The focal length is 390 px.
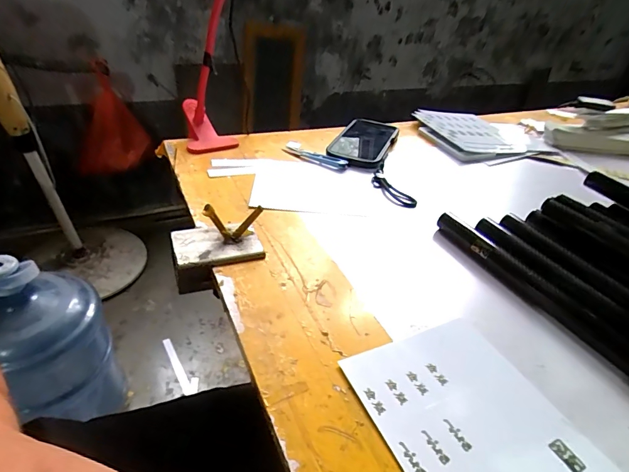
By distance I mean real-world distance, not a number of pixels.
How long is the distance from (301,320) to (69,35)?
50.63 inches

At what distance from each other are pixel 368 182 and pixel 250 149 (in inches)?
7.08

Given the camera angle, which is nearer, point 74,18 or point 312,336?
point 312,336

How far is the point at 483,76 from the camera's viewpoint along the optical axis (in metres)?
1.870

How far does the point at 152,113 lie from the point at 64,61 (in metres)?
0.347

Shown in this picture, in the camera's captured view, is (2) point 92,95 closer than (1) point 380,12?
Yes

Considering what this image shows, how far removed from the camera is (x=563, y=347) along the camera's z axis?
322 millimetres

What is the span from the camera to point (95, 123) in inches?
50.33

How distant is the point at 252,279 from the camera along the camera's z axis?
13.89 inches

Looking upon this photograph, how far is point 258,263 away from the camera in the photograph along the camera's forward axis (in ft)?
1.208

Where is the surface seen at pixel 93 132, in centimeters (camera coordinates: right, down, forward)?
(-73.1, -34.2, 129.0)

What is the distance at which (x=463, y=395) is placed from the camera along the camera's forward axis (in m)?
0.278

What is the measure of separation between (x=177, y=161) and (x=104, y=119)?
0.978 meters

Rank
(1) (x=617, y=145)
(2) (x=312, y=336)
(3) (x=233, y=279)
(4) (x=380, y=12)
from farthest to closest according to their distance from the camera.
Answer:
1. (4) (x=380, y=12)
2. (1) (x=617, y=145)
3. (3) (x=233, y=279)
4. (2) (x=312, y=336)

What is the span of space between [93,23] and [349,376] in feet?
4.534

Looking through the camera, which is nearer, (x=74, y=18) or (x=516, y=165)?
(x=516, y=165)

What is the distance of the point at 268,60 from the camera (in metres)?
1.387

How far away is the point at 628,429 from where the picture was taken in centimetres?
26.8

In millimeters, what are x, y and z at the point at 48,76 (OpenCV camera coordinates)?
(-816, -491, 1196)

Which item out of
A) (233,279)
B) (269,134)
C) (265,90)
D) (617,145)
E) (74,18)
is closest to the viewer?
(233,279)

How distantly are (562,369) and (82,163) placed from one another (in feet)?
4.774

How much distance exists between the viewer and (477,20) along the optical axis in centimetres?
177.4

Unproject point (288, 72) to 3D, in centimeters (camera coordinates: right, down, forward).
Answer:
(-9.5, -59.4, 141.3)
